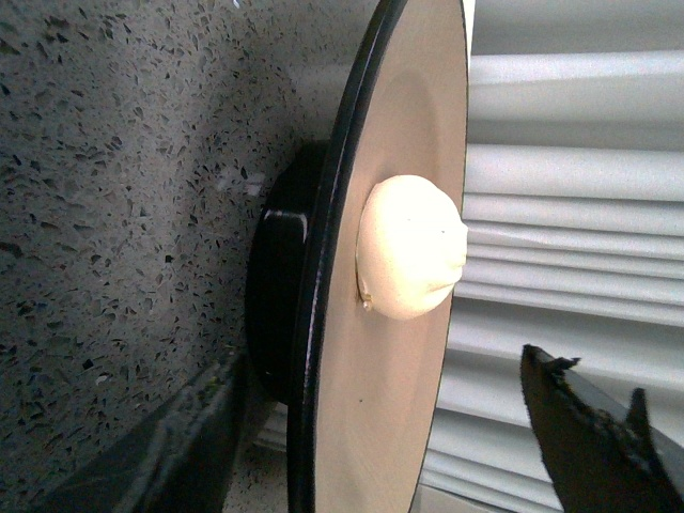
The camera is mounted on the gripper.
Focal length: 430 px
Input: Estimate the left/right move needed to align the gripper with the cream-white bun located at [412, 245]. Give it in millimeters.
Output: 16 mm to the right.
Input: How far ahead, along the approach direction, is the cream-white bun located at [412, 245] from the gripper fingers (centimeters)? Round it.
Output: 6 cm.
